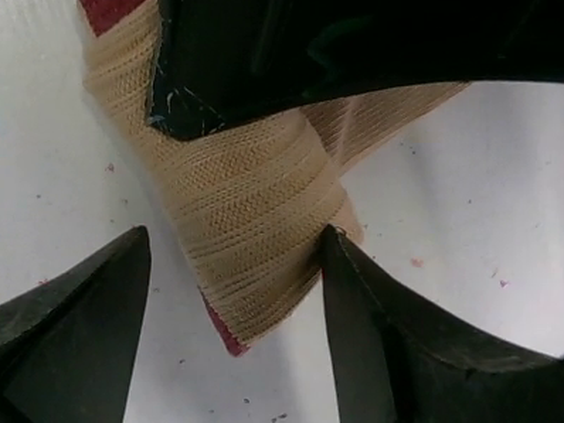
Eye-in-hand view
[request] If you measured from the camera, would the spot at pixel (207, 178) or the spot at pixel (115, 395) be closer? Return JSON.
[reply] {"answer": "spot at pixel (115, 395)"}
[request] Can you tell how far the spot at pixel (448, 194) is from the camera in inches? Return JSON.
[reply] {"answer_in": 8.3}
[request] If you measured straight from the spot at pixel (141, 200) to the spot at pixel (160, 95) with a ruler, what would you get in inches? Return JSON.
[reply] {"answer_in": 2.1}
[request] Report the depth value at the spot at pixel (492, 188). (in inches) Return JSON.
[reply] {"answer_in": 8.4}
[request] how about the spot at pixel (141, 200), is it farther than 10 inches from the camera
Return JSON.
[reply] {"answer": false}
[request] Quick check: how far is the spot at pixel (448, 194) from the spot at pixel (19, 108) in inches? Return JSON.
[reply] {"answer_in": 5.9}
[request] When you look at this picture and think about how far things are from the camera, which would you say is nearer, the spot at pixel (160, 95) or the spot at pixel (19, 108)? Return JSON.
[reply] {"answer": "spot at pixel (160, 95)"}
